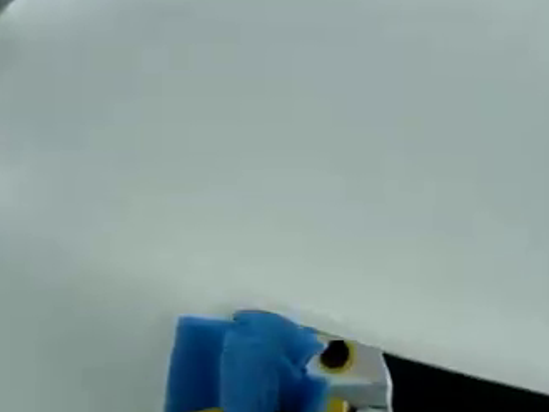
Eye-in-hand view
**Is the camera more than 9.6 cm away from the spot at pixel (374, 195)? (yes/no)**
yes

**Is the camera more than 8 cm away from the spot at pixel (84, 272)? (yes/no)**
yes

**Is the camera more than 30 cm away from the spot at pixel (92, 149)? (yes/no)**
no

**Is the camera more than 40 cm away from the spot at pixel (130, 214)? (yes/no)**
no

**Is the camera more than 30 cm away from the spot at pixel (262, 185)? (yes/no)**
no

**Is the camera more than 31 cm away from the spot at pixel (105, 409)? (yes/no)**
no

